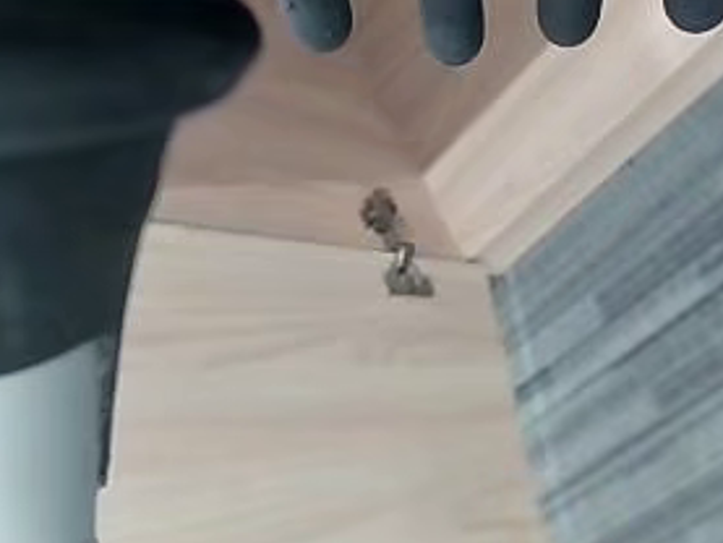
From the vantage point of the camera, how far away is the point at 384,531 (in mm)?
581

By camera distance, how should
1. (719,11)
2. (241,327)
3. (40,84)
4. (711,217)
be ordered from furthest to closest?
(711,217)
(241,327)
(719,11)
(40,84)

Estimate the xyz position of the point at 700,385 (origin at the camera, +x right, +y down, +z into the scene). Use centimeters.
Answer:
(27.1, 9.0, 64.5)

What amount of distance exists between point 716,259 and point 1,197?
662mm

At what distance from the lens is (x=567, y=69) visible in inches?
26.43

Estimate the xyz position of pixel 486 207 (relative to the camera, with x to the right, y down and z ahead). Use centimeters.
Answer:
(11.3, -5.9, 73.1)

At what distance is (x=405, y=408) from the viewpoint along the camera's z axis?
63.8 centimetres

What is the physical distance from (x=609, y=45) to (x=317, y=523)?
0.43m

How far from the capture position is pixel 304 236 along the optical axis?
621mm

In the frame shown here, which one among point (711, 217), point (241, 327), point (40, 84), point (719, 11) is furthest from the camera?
point (711, 217)

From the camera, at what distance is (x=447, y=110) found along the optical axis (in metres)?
0.75

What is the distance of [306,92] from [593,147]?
9.60 inches

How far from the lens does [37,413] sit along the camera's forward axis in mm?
65

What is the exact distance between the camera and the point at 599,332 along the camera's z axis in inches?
27.76

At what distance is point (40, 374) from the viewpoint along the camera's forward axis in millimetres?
63

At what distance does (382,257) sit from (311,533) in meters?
0.23

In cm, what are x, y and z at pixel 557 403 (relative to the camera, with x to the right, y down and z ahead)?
(17.5, 11.6, 72.8)

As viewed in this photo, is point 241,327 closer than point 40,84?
No

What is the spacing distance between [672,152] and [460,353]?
0.25 m

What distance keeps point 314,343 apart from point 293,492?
0.10m

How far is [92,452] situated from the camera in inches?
3.06

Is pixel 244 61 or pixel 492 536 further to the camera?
pixel 492 536
